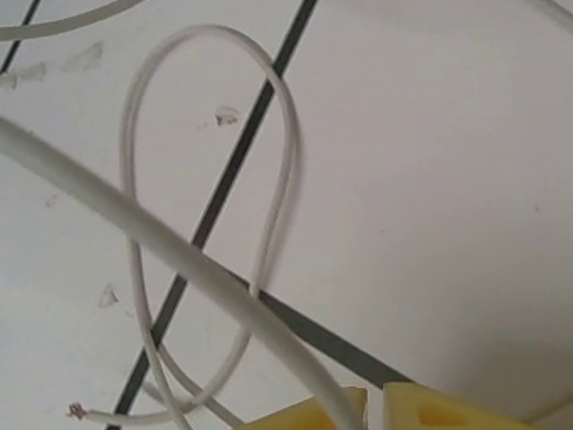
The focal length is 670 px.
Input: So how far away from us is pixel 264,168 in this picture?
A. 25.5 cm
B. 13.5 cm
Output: B. 13.5 cm
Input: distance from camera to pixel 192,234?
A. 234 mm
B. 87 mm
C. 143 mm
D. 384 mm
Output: C. 143 mm
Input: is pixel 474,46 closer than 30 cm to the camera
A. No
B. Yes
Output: B. Yes
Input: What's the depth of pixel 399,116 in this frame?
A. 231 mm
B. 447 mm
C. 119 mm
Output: C. 119 mm
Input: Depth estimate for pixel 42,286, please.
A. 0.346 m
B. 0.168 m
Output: B. 0.168 m
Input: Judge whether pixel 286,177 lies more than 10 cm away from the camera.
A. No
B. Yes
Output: B. Yes
